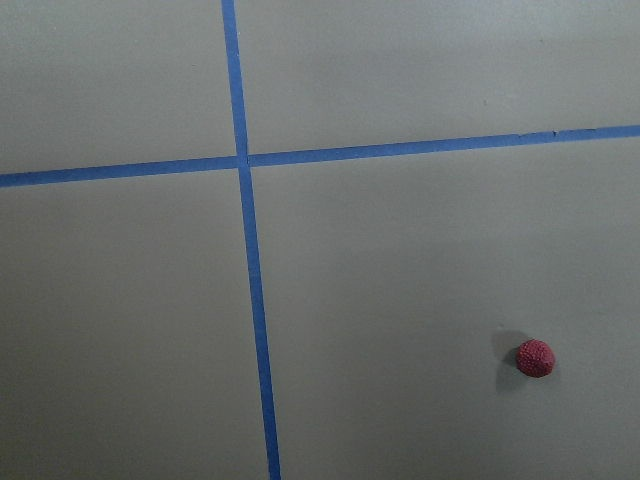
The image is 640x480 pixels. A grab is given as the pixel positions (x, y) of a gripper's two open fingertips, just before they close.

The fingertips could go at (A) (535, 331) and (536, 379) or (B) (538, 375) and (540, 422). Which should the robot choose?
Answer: A

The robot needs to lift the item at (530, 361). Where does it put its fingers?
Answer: [[514, 382], [543, 329]]

